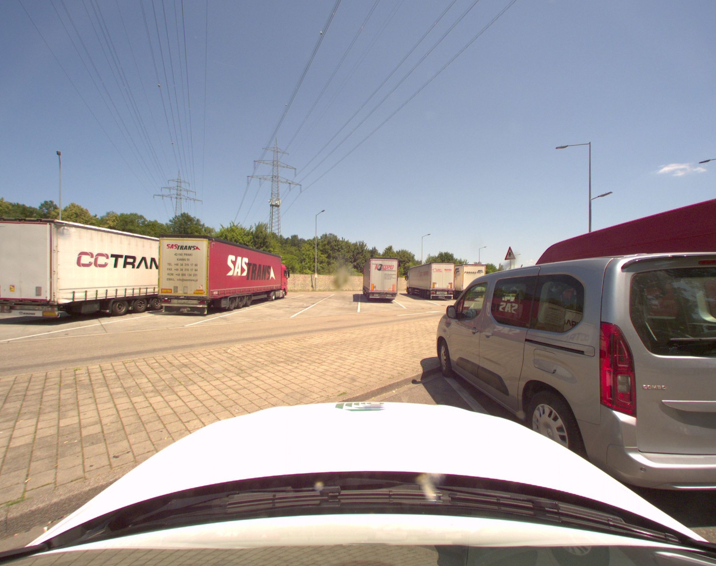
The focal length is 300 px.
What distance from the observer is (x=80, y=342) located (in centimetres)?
843

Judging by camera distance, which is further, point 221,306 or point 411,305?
point 411,305

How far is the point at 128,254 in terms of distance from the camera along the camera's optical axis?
48.9 feet

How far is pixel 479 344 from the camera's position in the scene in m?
3.78

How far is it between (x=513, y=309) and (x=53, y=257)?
15.6 meters

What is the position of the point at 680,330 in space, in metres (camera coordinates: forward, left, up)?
(2.13, -2.26, -0.33)

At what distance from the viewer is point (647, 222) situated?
171 inches

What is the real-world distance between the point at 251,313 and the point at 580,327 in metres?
16.6

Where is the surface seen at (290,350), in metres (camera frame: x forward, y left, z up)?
(6.64, 1.50, -1.47)

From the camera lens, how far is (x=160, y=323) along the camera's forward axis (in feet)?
41.4

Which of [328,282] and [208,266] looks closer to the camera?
[208,266]

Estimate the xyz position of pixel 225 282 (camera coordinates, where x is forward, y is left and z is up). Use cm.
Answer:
(1696, 748, 3)

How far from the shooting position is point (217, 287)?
1578 centimetres

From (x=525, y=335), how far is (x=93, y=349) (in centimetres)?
928

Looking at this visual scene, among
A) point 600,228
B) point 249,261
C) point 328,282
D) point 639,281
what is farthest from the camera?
point 328,282

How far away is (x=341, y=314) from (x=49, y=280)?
12.3 metres

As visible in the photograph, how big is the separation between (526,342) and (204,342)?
7946 millimetres

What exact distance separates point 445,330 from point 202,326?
10.8 meters

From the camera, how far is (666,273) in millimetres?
2158

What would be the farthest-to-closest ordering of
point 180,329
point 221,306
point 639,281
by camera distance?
point 221,306, point 180,329, point 639,281

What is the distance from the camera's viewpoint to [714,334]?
1.99 meters

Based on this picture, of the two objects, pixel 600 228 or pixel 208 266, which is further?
pixel 208 266

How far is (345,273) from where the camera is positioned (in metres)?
57.0
